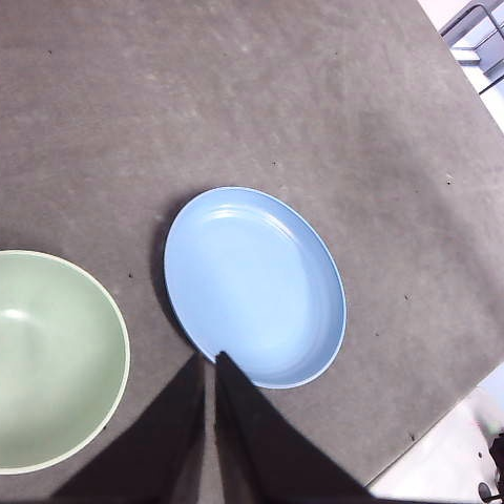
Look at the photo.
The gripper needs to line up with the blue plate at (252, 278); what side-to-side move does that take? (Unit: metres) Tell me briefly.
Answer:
Maybe 0.040m right.
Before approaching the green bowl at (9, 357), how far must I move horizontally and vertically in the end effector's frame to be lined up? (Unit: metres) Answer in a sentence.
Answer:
It's 0.146m left and 0.121m down in the gripper's frame.
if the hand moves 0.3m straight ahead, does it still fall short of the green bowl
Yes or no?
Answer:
no
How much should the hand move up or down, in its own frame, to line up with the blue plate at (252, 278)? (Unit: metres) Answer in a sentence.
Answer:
You'd move 0.115m down.
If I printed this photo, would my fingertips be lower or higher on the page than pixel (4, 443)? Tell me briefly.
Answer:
In the photo, the fingertips appear higher than pixel (4, 443).
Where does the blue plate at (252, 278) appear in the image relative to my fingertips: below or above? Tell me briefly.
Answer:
The blue plate at (252, 278) appears above the fingertips in the image.
